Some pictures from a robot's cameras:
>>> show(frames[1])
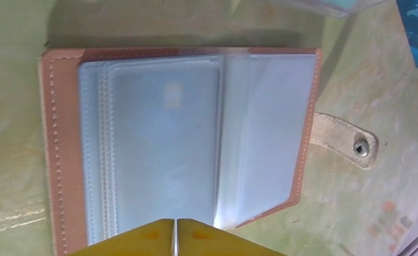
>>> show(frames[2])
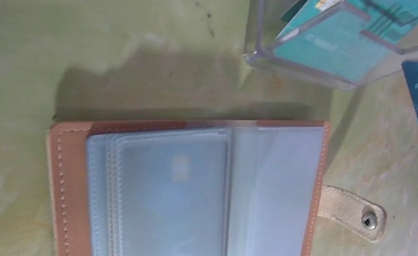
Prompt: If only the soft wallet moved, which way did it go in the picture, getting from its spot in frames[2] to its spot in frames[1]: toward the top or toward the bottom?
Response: toward the top

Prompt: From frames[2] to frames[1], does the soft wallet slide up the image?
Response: yes

